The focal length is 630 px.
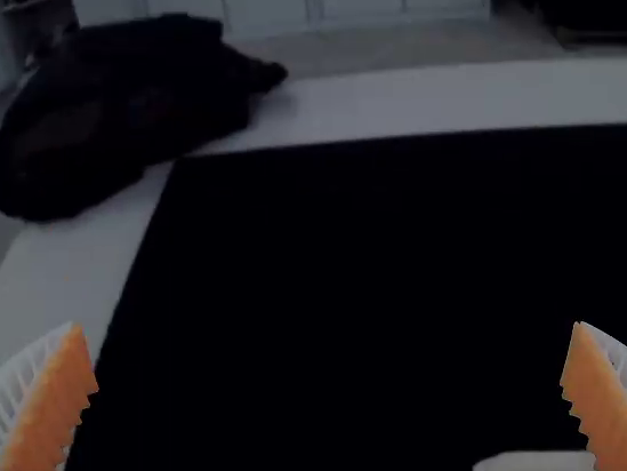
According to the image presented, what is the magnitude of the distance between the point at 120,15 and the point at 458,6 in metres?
1.901

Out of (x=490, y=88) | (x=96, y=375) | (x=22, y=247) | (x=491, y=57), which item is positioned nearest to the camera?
(x=96, y=375)

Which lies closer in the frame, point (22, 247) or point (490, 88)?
point (22, 247)

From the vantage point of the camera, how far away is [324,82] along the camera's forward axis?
3.248 feet

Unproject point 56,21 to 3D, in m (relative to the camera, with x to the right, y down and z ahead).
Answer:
(-1.684, -1.389, 3.541)

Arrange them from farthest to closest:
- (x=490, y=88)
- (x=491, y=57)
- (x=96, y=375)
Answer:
(x=491, y=57)
(x=490, y=88)
(x=96, y=375)

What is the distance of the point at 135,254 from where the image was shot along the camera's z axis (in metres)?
0.679

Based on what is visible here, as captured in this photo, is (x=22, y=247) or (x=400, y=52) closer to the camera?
(x=22, y=247)

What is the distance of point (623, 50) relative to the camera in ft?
8.989

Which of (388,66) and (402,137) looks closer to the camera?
(402,137)

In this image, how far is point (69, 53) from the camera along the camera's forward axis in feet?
2.799

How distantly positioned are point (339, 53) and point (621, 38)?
153.7cm

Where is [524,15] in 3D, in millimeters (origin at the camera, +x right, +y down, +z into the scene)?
(1203, -1266, 3237)

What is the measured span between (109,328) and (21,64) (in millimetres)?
3669

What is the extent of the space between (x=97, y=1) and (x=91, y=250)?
3020 mm

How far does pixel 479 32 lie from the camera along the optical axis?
3043 millimetres

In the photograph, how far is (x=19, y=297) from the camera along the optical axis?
25.35 inches

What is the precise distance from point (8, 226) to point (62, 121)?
1.692m

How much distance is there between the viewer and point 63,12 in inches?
137.86

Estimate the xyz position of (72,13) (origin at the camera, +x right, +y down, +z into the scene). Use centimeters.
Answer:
(-155.5, -141.8, 350.9)

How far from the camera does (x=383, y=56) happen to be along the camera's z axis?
2.883 meters

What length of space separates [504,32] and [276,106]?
2478 millimetres

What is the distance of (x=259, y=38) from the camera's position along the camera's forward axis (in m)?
3.348
